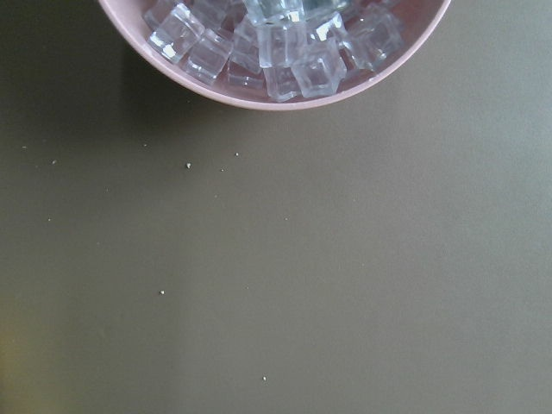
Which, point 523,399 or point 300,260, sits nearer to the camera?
point 300,260

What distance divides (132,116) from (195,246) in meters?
0.11

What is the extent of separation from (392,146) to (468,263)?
113 mm

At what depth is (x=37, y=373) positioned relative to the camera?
0.31 m

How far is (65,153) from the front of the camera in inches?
11.61

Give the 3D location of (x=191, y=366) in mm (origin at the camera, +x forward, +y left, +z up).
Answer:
(315, 67, -127)

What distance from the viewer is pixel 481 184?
0.31 m

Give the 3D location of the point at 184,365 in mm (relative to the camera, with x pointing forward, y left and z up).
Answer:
(315, 73, -126)

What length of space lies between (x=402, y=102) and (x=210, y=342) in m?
0.24

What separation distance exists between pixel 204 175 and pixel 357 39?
0.14 meters

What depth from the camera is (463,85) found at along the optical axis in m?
0.30

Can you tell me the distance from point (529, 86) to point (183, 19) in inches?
10.30

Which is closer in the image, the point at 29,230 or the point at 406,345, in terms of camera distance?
the point at 29,230

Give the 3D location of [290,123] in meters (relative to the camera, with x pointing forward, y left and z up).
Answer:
(0.301, -0.010, 0.062)

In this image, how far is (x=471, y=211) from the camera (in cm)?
31.5

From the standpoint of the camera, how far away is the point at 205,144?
300mm

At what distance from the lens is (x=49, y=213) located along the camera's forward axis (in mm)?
298

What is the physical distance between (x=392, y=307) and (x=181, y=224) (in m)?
0.18

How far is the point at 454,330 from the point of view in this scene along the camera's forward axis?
1.060ft

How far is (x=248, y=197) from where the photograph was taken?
1.000ft
